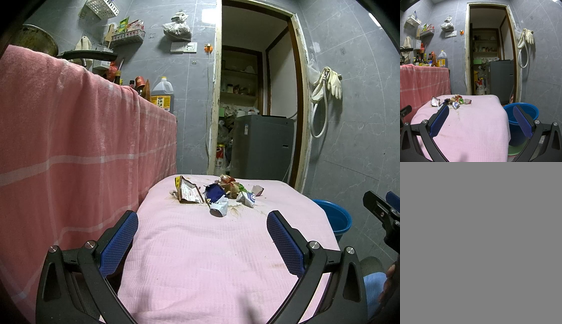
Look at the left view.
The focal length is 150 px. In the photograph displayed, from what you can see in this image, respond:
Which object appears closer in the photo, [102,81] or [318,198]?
[102,81]

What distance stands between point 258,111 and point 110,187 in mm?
2245

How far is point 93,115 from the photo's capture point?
5.96 inches

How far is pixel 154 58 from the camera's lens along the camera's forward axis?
30.92 inches

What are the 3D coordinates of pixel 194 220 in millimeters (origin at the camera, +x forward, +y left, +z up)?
(270, 12, -97)

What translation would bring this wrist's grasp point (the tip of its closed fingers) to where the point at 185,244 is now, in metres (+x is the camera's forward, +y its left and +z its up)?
(0.082, 0.023, -0.081)

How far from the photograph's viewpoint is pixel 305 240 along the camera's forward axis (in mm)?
67

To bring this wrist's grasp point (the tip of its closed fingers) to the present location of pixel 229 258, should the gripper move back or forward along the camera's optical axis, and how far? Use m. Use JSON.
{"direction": "forward", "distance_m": 0.056}

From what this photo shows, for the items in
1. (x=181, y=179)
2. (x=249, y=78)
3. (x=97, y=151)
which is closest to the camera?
(x=97, y=151)

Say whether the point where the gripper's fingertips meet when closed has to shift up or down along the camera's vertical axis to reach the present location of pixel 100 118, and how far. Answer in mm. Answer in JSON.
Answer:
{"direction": "up", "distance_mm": 103}

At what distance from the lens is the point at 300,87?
0.91m

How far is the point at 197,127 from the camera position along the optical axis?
908 mm

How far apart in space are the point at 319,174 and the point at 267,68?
1759mm

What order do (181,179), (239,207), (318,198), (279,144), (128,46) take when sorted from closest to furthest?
(239,207) → (181,179) → (128,46) → (318,198) → (279,144)

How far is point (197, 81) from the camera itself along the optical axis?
838 millimetres

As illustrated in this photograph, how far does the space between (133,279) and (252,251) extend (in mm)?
171

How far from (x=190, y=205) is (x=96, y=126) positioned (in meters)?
0.24

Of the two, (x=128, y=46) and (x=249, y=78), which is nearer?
(x=128, y=46)

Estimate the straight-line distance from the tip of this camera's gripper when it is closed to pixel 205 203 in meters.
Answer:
0.21

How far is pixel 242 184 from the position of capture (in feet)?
1.66

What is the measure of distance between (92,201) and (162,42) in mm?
1074

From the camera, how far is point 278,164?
1356 millimetres

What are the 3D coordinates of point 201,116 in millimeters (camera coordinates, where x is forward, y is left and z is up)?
(893, 0, 317)

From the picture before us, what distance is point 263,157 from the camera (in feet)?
4.37

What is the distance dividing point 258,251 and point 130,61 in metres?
1.18

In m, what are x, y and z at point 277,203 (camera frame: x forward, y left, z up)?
(0.346, -0.194, -0.089)

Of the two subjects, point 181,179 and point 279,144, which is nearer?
point 181,179
